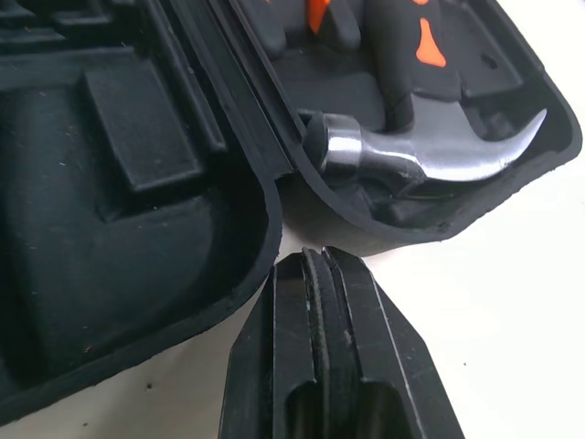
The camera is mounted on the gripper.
Query: I'd like the distance from the camera to point [147, 52].
(A) 20.6 centimetres
(B) 36.7 centimetres
(C) 11.5 centimetres
(D) 6.4 centimetres
Result: C
Query: How far is point [434, 141] from me, looking through this camera?
(A) 24.4 centimetres
(B) 47.4 centimetres
(C) 12.5 centimetres
Result: C
Query: How far into the scene is point [249, 284], counting from the camera?
(A) 0.8 centimetres
(B) 1.7 centimetres
(C) 7.9 centimetres
(D) 3.7 centimetres
Result: C
Query: So which is further, point [246, 131] or point [507, 26]?
(A) point [507, 26]
(B) point [246, 131]
Result: A
Query: From this vantage point, how far off is point [393, 163]?
(A) 11.7 centimetres
(B) 24.6 centimetres
Result: A
Query: distance point [393, 163] and point [507, 26]
(A) 6.8 centimetres
(B) 11.5 centimetres
(C) 19.7 centimetres
(D) 4.0 centimetres
Result: B
